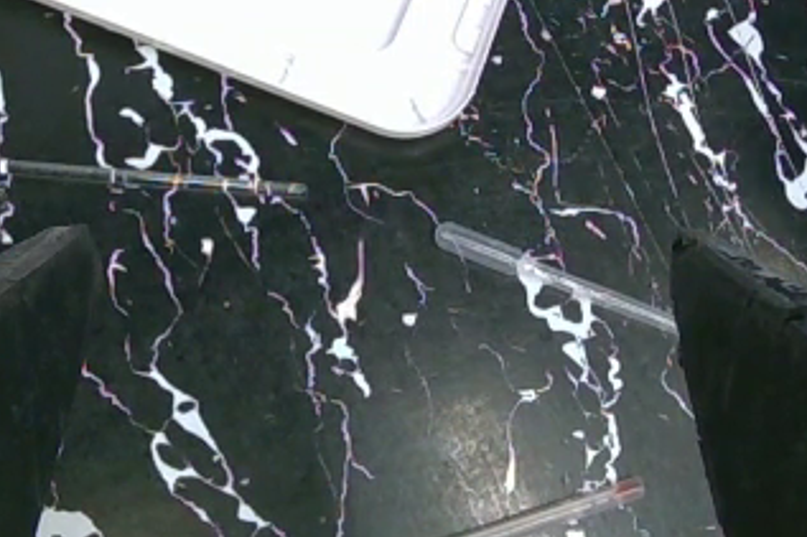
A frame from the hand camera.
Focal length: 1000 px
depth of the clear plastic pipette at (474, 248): 0.422 meters
